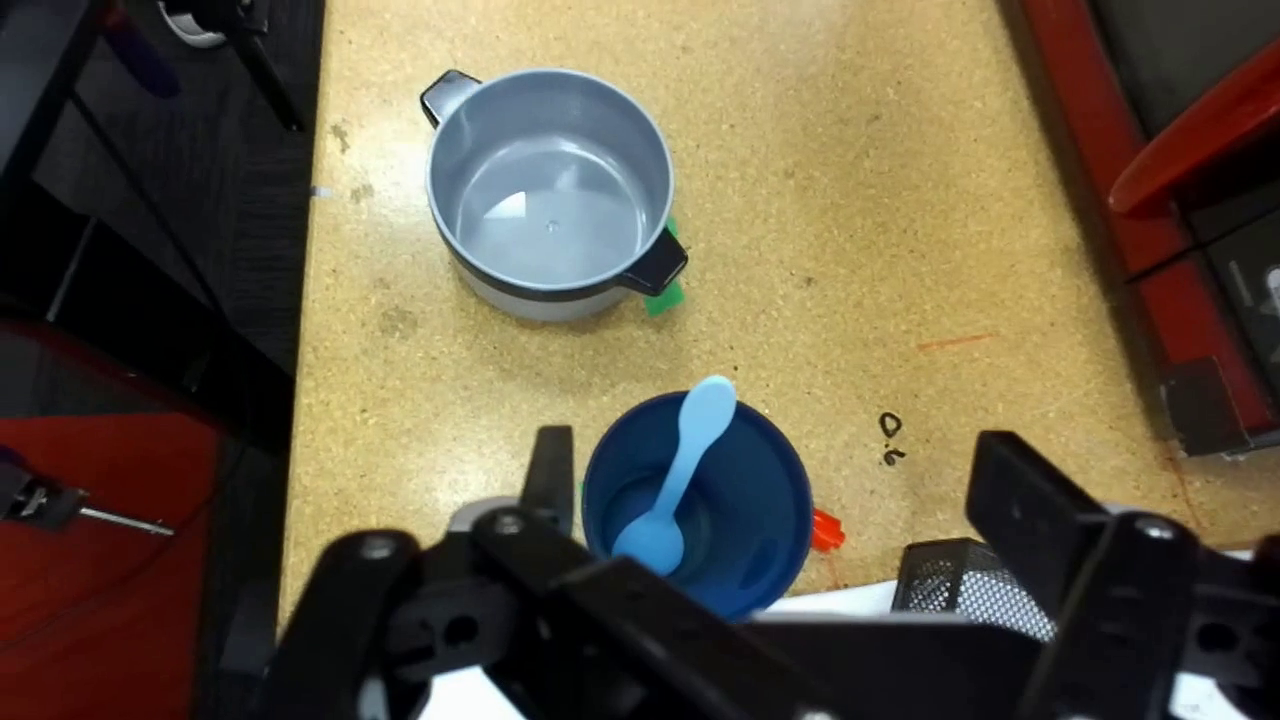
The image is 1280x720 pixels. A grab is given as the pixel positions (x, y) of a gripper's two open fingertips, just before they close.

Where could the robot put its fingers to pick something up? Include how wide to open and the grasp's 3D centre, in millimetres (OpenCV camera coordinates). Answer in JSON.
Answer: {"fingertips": [[624, 201], [691, 193]], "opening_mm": 37, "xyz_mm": [10, -90, 400]}

